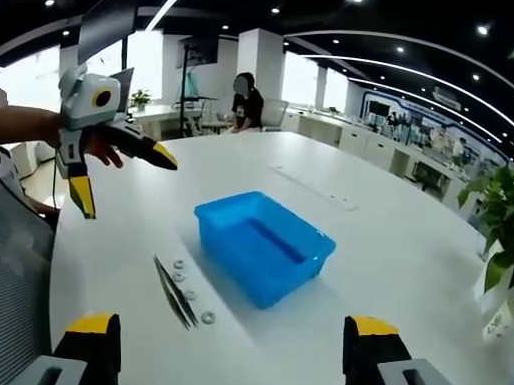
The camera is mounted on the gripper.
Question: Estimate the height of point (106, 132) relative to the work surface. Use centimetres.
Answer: approx. 17 cm

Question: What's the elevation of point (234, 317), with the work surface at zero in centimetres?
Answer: approx. 0 cm

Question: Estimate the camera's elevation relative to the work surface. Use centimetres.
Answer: approx. 21 cm

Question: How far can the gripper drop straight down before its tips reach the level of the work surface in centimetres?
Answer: approx. 9 cm

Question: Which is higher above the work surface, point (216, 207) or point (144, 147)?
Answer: point (144, 147)

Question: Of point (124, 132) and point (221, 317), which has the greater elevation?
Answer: point (124, 132)

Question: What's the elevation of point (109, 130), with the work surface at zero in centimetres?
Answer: approx. 17 cm

